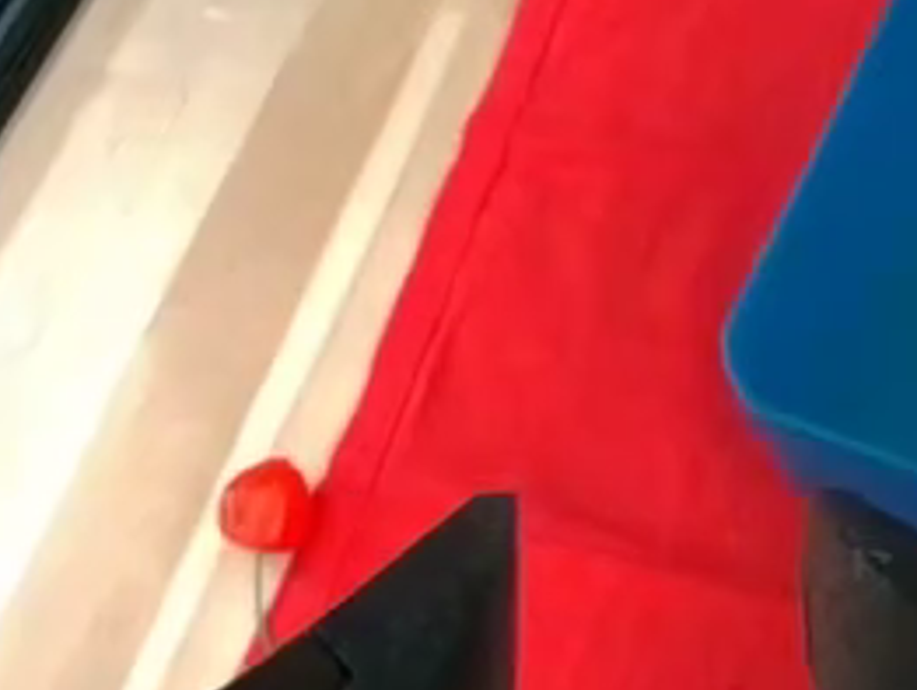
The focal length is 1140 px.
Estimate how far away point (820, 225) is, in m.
0.26
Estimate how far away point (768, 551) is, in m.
0.27
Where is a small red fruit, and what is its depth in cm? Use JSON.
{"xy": [267, 506], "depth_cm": 28.6}
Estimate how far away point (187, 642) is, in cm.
29.2
